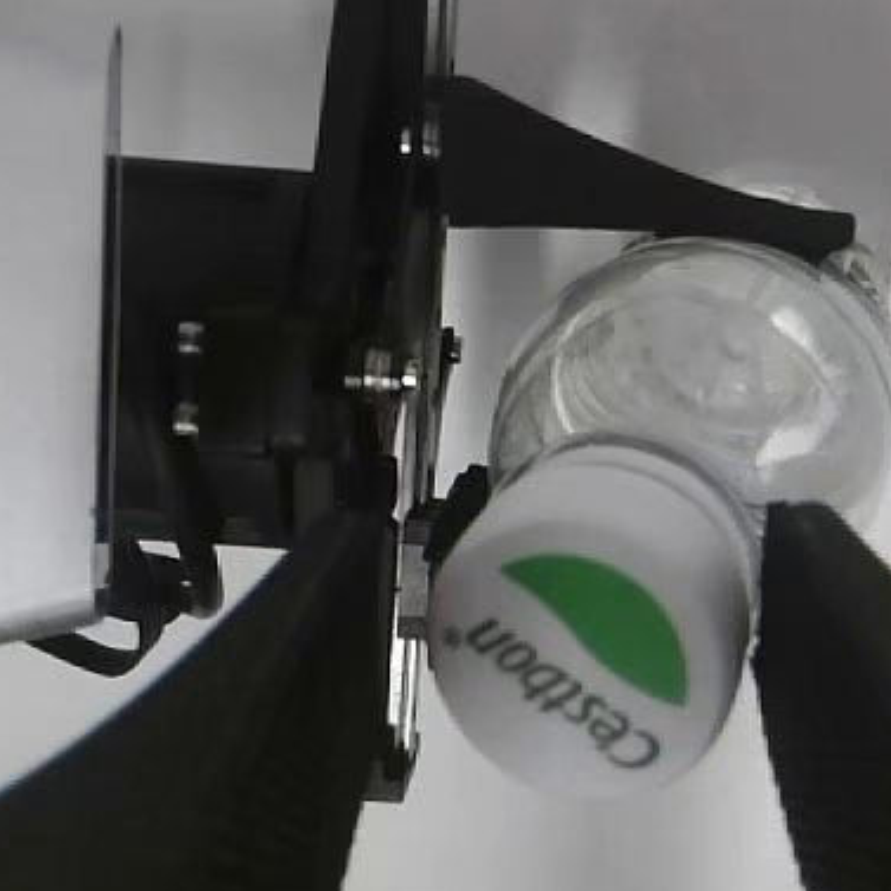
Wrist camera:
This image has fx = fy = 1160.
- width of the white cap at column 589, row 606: 1.2 in.
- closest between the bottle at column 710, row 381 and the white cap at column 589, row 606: The white cap.
